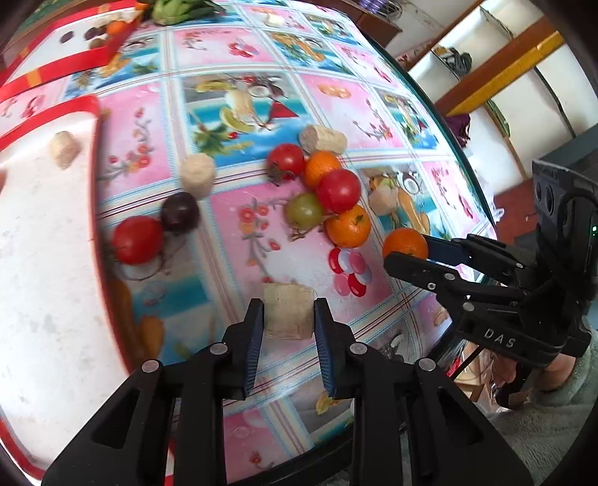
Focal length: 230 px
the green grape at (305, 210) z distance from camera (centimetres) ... 15.9
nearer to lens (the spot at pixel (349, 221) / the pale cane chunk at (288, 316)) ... pale cane chunk at (288, 316)
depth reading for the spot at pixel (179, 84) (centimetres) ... 17.2
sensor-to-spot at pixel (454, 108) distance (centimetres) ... 90.3
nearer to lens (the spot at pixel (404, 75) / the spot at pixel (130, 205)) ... spot at pixel (130, 205)
